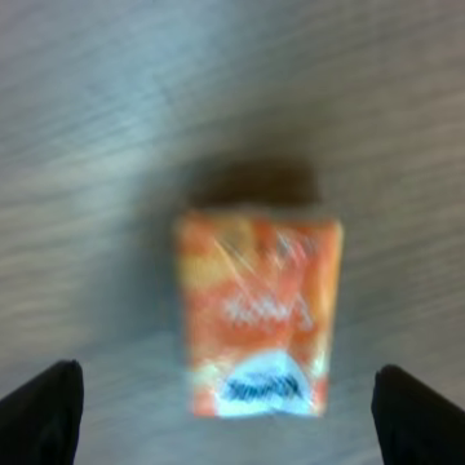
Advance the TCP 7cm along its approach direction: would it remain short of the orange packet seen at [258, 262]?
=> nope
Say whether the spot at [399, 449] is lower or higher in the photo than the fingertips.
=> lower
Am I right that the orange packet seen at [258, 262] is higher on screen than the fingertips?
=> yep
